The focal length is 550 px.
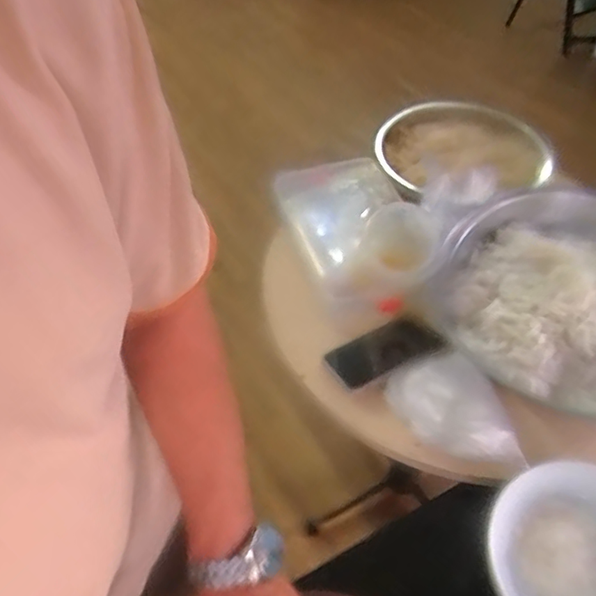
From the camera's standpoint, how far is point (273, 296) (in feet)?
2.48

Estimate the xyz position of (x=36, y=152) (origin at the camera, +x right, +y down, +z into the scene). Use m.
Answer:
(-0.097, -0.054, 0.204)

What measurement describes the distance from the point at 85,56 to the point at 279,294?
21.52 inches

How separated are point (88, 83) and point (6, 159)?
4.5 cm

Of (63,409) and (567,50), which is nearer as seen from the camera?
(63,409)

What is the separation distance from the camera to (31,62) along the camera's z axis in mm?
195

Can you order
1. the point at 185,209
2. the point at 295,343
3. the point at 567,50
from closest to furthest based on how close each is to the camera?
1. the point at 185,209
2. the point at 295,343
3. the point at 567,50

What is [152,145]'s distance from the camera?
27.9 cm

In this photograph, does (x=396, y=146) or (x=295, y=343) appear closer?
(x=295, y=343)

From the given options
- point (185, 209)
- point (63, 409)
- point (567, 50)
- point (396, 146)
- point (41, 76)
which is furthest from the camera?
point (567, 50)

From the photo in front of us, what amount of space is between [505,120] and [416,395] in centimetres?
46.4

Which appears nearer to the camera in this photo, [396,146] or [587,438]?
[587,438]

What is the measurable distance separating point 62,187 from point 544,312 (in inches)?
20.56

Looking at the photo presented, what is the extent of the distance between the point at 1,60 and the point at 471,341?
1.622 feet

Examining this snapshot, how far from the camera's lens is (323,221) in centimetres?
70.6

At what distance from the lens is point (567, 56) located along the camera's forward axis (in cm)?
202.9

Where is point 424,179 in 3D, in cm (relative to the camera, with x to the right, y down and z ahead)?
(18.6, -17.4, 80.2)

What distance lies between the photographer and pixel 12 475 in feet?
0.82

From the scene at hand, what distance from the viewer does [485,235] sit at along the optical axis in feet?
2.58

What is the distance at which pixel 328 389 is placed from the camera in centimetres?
67.9

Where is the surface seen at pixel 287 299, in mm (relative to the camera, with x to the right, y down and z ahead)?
(-14, 2, 733)

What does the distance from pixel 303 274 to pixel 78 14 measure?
52.0cm

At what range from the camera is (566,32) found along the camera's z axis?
2.00 metres
